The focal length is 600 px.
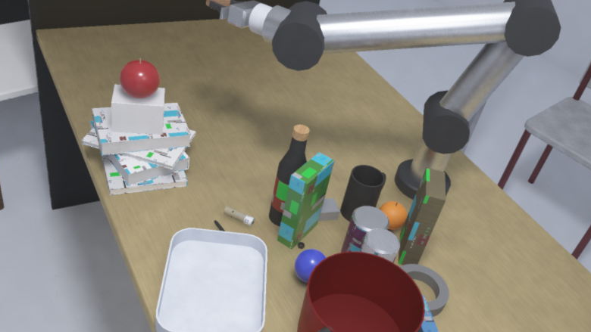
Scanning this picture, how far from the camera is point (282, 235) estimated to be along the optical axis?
3.930 feet

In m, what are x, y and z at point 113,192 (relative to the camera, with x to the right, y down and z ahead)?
(-0.374, 0.055, 1.238)

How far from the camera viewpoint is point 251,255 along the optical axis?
116.9 centimetres

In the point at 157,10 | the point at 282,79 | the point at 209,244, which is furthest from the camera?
the point at 157,10

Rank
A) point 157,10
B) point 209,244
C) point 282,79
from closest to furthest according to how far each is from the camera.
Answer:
point 209,244 < point 282,79 < point 157,10

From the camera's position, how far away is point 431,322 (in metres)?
1.030

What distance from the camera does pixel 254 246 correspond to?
46.44 inches

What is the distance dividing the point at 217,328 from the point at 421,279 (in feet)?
1.392

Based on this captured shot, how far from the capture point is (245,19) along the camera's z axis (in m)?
1.197

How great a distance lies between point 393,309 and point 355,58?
1012 mm

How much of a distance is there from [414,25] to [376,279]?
1.590ft

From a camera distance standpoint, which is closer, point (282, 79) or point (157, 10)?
point (282, 79)

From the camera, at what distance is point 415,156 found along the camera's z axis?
1.384 meters

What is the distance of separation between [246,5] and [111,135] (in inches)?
15.17

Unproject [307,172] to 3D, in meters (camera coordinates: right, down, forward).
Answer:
(0.022, 0.013, 1.120)

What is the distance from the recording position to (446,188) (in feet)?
4.566

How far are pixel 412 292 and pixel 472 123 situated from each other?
1447 millimetres

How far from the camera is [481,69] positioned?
3.952 feet

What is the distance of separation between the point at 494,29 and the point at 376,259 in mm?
491

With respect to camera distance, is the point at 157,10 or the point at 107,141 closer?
the point at 107,141

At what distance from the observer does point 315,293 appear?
1.085 metres

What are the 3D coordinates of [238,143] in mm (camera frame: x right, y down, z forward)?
(-138, -55, 1450)
